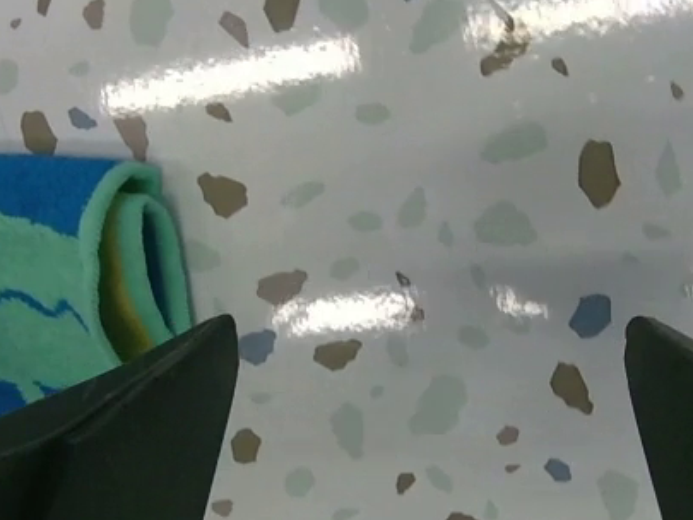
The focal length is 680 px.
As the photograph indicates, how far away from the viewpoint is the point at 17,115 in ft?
0.874

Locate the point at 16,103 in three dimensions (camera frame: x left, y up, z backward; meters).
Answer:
(0.121, 0.058, -0.266)

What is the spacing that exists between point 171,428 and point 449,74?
13.8 centimetres

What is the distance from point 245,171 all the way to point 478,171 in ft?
0.267

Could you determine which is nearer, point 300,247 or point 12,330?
point 300,247

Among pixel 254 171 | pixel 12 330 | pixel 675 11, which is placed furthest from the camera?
pixel 12 330

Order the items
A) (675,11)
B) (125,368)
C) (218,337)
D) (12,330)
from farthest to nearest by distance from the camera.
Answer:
(12,330) → (675,11) → (218,337) → (125,368)

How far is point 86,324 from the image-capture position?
24.2cm

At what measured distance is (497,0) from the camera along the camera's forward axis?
196 mm

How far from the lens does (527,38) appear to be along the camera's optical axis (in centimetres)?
19.5

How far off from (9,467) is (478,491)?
0.190m

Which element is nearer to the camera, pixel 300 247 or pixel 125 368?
pixel 125 368

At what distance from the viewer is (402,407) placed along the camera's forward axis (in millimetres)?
239

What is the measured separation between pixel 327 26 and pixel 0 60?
12.9 centimetres

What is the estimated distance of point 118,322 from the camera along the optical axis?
23.7 cm

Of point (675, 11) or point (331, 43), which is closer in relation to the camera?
point (675, 11)

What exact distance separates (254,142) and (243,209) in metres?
0.024

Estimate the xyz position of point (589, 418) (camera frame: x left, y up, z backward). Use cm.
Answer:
(-8.1, -5.3, -21.5)

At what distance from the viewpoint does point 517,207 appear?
208 mm

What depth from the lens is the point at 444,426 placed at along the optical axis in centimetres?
23.5

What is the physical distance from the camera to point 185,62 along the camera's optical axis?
23.7 centimetres

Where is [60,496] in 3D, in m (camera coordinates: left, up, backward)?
(0.034, -0.028, -0.085)

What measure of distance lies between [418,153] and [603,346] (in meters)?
0.086
